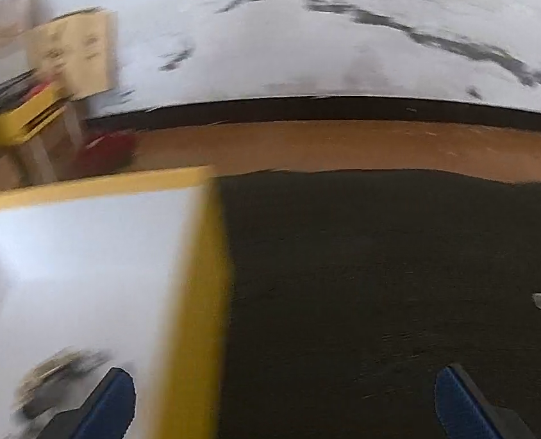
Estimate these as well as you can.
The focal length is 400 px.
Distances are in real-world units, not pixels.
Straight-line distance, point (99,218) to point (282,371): 19 centimeters.
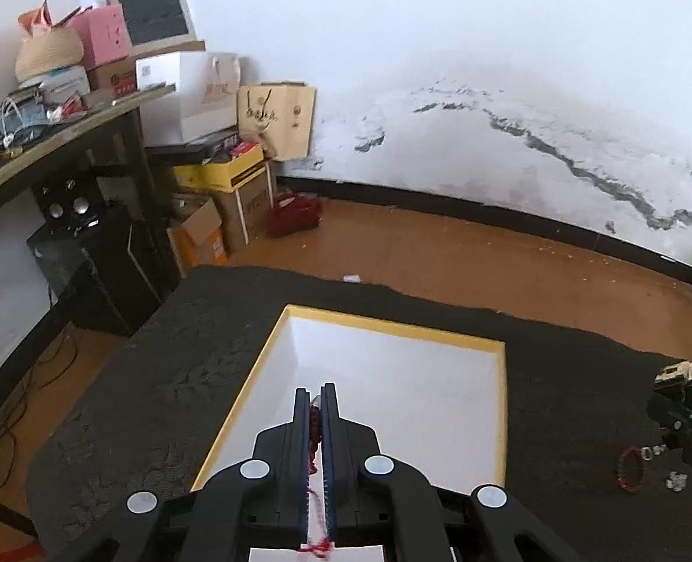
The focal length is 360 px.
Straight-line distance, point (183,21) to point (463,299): 171 centimeters.
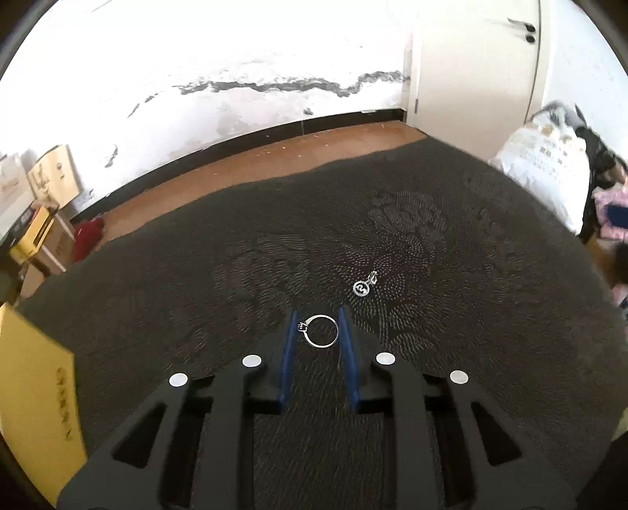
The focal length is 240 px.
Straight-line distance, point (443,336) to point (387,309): 5 centimeters.
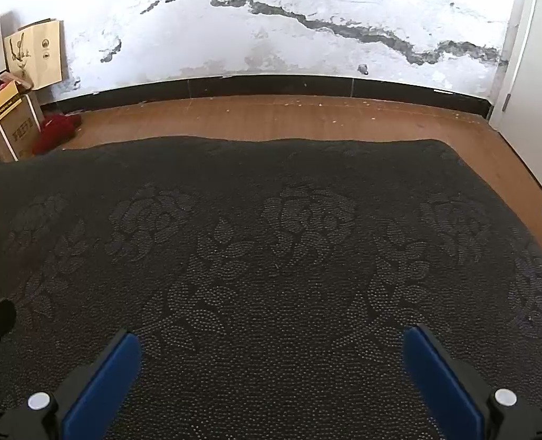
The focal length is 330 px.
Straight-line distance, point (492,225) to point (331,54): 129 centimeters.
